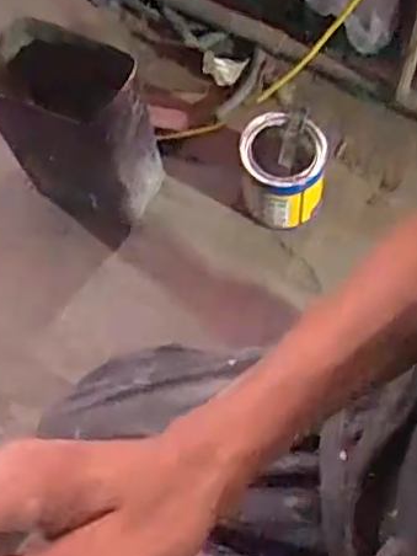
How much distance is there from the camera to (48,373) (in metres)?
1.028

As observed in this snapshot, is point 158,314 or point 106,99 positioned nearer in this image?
point 106,99

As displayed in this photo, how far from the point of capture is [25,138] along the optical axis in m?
0.949

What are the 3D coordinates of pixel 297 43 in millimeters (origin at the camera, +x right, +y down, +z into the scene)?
(137, -363, 1122)

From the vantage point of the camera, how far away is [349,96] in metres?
1.096

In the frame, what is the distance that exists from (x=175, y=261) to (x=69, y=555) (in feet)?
2.557

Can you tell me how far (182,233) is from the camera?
3.468ft

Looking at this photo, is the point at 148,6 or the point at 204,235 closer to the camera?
the point at 204,235

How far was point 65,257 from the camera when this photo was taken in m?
1.094

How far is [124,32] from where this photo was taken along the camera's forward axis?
1194 millimetres

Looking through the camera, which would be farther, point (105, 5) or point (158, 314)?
point (105, 5)

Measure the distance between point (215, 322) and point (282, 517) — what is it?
0.461m

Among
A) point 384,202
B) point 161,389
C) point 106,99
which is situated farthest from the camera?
point 384,202

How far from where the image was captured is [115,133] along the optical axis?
0.965m

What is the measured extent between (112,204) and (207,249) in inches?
5.73

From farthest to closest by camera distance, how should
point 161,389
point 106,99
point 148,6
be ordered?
point 148,6 → point 106,99 → point 161,389

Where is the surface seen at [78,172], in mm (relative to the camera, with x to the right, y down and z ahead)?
(-172, -142, 992)

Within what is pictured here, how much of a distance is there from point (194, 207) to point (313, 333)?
661 mm

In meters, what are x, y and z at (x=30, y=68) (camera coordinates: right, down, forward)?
(-0.215, -0.255, 0.896)

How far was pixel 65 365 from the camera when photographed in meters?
1.034

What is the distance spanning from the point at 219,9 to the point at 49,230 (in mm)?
426

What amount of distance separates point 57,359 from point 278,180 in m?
0.392

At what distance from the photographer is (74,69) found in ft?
2.990
